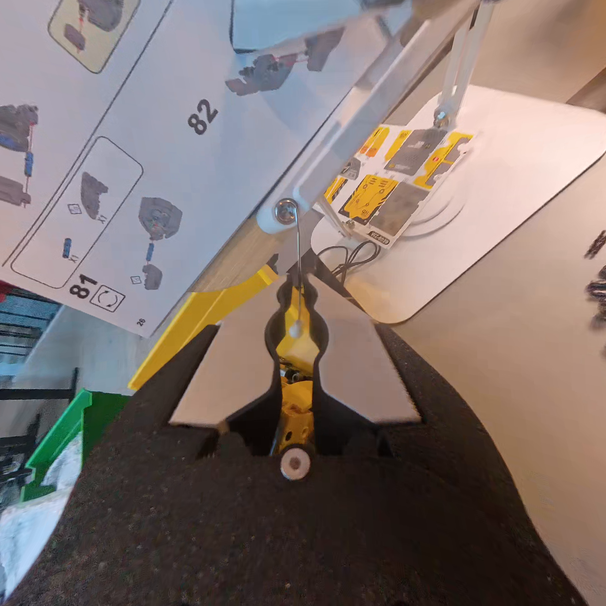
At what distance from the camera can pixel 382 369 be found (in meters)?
0.079

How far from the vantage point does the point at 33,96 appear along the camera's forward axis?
0.284 ft

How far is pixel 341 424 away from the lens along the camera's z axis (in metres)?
0.070

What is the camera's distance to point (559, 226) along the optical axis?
0.617ft

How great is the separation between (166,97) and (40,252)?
0.086 metres

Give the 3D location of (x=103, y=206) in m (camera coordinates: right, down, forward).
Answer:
(-0.084, -0.041, 0.107)

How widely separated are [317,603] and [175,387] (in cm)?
5.5

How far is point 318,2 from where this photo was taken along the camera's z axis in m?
0.062

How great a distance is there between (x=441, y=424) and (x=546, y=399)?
16.7 centimetres

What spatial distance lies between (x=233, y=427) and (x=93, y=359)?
3248mm

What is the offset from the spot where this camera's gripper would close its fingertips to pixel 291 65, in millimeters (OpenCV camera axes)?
(-5, -77, -55)

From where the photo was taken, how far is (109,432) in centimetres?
6.1

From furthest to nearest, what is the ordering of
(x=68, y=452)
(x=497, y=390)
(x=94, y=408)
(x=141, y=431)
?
(x=68, y=452), (x=94, y=408), (x=497, y=390), (x=141, y=431)

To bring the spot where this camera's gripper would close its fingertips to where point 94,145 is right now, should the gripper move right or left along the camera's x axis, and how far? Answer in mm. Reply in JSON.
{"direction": "left", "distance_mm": 79}

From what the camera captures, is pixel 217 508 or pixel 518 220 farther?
pixel 518 220

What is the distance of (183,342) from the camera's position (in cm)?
28.9

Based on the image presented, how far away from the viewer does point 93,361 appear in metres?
2.512

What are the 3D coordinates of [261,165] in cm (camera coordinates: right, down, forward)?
(-1.8, -6.0, 11.1)

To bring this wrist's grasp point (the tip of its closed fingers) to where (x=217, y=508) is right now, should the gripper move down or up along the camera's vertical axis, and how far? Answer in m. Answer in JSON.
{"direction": "down", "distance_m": 0.051}

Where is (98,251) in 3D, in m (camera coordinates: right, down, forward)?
(-0.094, -0.024, 0.116)

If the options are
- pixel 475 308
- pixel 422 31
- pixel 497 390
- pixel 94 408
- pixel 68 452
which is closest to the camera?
pixel 422 31

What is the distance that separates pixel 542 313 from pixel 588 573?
0.484ft

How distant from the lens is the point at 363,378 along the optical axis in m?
0.075

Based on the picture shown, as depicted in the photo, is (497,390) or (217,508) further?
(497,390)

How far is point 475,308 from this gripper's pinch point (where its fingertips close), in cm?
14.9

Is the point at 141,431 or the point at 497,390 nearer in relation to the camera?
the point at 141,431

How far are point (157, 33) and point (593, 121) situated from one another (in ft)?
0.949
